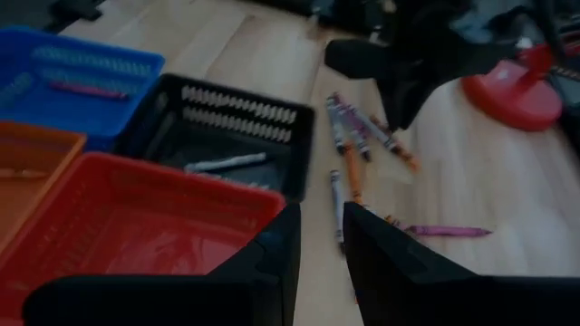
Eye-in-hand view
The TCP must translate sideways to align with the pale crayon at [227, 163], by 7.5 centimetres left.
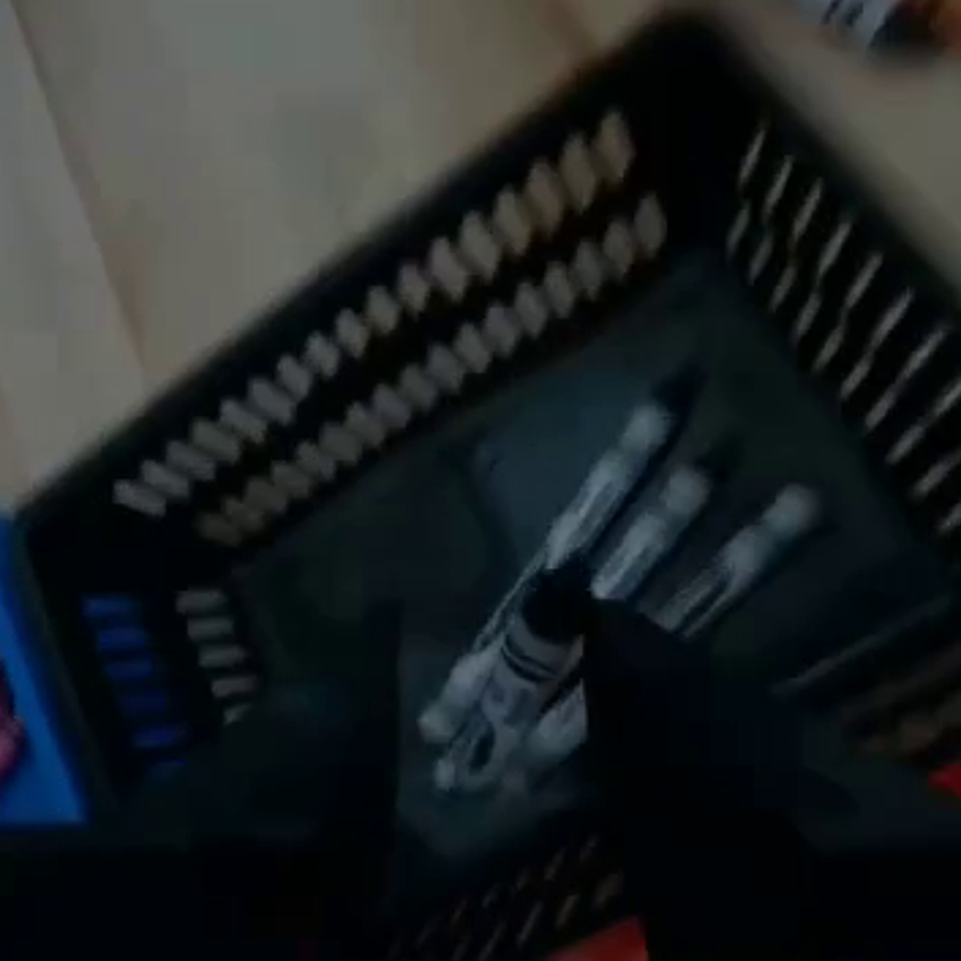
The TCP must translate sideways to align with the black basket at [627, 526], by 3.0 centimetres right.
